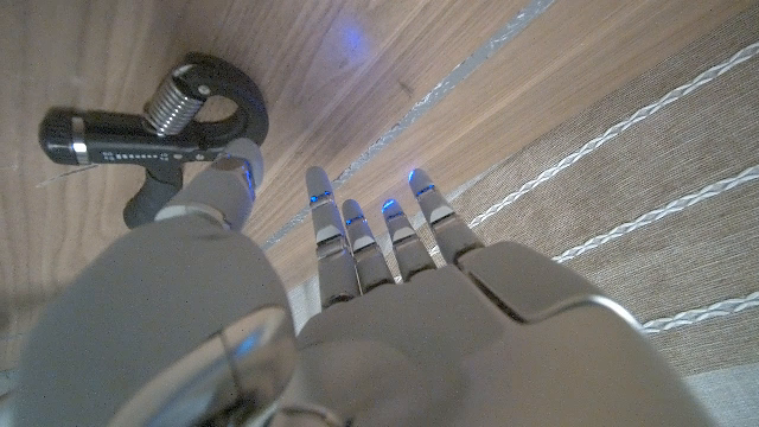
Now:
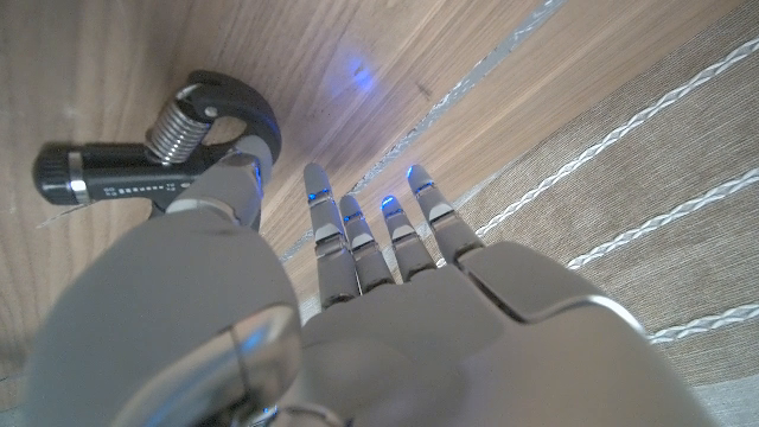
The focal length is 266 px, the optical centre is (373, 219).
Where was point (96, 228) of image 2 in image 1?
[92, 192]
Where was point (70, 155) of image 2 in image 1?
[73, 120]
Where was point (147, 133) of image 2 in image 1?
[145, 105]
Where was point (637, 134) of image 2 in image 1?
[610, 146]
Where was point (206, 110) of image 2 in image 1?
[200, 89]
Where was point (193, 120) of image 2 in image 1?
[188, 96]
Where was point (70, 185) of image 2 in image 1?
[72, 147]
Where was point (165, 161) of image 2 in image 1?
[160, 133]
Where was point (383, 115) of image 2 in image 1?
[367, 108]
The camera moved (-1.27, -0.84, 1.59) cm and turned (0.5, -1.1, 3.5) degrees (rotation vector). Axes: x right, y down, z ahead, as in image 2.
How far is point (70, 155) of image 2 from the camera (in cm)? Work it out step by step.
Match in image 1: (73, 120)
Lens distortion: small, but non-square pixels can throw off triangulation
Estimated depth ≈ 11.7 cm
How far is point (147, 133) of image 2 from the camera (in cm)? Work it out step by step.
Match in image 1: (145, 105)
Lens distortion: small, but non-square pixels can throw off triangulation
Estimated depth ≈ 12.8 cm
